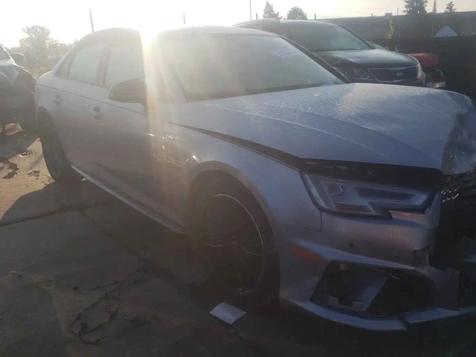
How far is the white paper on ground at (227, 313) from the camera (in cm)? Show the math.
Edge pixels: (209, 312), (245, 312)
Actual size ≈ 20.4 cm
Size in the image = 245 - 209 = 36 px
Focal length ≈ 450 px
Depth = focal length × actual size / size in the image = 450 × 20.4 / 36 = 255.0 cm
